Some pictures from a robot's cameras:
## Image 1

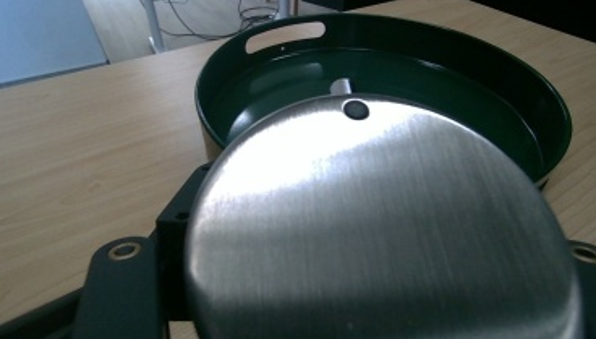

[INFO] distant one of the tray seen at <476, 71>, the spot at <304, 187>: the tray seen at <476, 71>
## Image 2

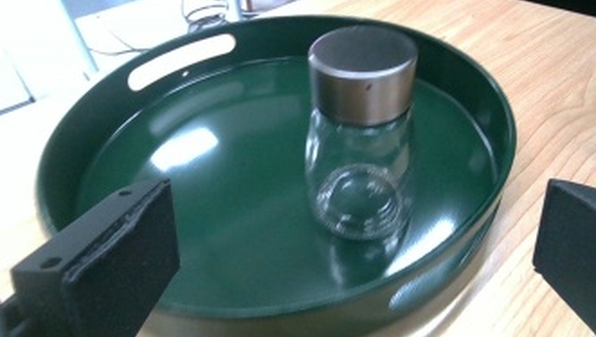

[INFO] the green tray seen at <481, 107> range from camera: 28.3 centimeters
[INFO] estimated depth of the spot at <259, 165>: 29.3 centimeters
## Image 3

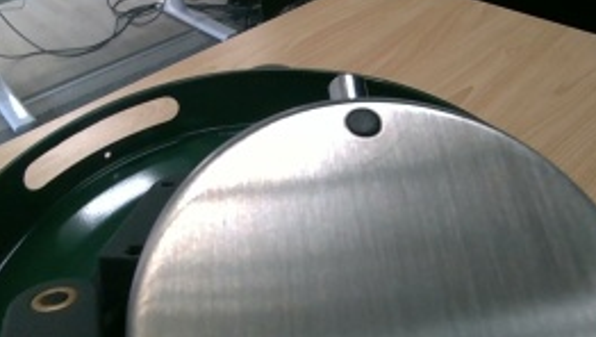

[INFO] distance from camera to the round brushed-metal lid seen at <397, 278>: 6.5 centimeters
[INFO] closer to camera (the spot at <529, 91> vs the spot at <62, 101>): the spot at <529, 91>
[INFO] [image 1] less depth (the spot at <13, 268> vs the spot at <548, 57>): the spot at <13, 268>
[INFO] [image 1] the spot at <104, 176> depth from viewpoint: 27.4 centimeters
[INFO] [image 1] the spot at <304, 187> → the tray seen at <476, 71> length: 37.9 centimeters
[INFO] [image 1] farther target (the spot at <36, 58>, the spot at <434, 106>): the spot at <36, 58>
